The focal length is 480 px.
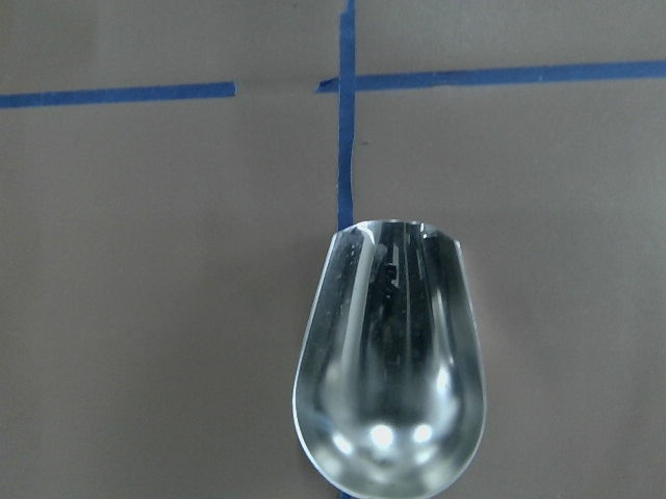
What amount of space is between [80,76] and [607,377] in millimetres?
384

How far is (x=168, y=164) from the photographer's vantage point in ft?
1.038

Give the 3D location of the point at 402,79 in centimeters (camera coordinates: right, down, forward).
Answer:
(4.2, -10.4, 29.6)

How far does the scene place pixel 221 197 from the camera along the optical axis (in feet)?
1.018

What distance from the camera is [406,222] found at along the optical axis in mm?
286

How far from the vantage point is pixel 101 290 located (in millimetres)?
319

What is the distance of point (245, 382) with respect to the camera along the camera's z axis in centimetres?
30.3

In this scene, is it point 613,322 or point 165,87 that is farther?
point 165,87

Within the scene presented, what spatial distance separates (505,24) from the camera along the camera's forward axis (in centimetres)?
28.9

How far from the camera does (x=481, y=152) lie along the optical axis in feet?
0.944

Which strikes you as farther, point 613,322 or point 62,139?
point 62,139

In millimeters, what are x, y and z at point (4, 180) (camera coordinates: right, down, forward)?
(-229, -47, 333)

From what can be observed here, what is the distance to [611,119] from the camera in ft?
0.912

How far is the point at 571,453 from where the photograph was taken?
0.897ft

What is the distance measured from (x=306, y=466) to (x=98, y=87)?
0.283 metres

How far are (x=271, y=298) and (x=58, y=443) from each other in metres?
0.175

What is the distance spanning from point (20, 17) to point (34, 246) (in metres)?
0.163

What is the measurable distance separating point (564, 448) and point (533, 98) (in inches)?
8.04

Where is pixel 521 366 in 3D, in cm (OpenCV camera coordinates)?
(10.9, 6.9, 27.9)

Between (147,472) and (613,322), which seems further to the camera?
(147,472)

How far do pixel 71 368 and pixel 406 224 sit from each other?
0.240 m
